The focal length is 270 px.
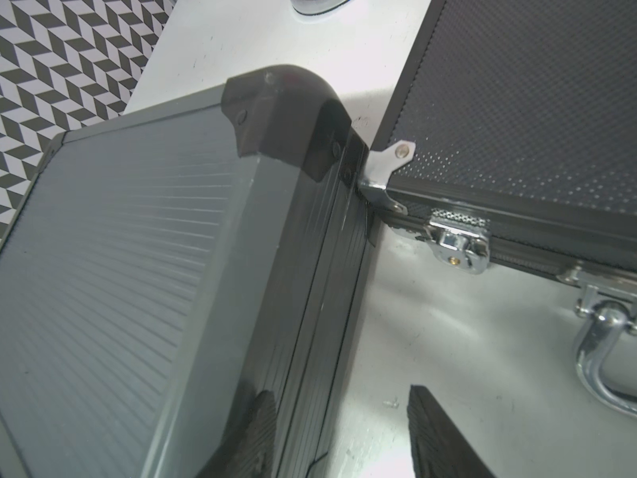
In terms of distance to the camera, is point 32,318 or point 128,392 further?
point 32,318

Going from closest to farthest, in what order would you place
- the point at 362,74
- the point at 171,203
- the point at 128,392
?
the point at 128,392, the point at 171,203, the point at 362,74

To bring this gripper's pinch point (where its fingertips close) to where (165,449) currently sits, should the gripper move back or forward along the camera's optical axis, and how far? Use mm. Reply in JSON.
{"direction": "back", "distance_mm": 22}

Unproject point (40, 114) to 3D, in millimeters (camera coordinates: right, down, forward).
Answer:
(-486, -202, 460)

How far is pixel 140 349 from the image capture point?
3.94 inches

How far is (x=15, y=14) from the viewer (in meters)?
0.423

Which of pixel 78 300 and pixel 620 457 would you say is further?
pixel 78 300

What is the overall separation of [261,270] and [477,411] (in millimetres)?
116

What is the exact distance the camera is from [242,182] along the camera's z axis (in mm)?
96

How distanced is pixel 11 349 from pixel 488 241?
0.885ft

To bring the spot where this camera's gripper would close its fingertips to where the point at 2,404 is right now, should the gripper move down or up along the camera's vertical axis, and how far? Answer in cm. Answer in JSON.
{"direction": "down", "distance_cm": 3.1}

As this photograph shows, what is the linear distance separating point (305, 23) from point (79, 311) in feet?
1.048

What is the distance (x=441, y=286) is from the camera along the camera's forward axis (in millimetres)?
148

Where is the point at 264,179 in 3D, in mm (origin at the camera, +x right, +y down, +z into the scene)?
(-20, -20, 96)

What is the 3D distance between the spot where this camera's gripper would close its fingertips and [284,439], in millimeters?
35

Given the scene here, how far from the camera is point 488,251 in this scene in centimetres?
12.1

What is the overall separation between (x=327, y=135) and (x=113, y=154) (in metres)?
0.157

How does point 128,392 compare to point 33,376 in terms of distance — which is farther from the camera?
point 33,376

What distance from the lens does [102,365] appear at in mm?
109

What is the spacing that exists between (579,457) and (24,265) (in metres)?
0.341

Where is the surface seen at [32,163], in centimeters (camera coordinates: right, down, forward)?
(-50.4, -12.3, 46.1)

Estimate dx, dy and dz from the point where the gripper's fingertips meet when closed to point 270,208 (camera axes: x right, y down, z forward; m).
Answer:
(-0.020, -0.063, 0.003)

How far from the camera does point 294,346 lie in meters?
0.109

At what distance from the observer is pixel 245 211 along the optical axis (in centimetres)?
9.2

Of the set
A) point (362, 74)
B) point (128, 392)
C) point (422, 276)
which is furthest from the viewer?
point (362, 74)

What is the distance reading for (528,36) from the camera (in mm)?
115

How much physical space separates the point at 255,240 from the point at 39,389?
5.49 inches
